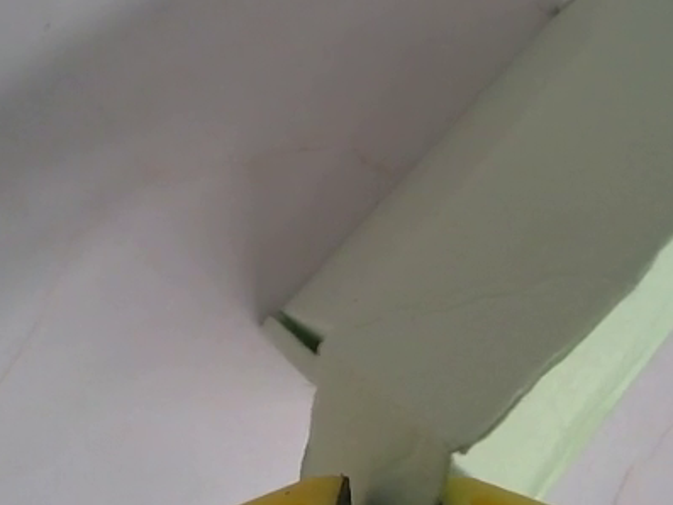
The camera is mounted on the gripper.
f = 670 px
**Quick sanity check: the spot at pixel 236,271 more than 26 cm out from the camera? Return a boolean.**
false

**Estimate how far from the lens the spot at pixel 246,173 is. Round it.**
about 21 cm

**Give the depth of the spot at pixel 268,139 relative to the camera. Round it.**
about 21 cm

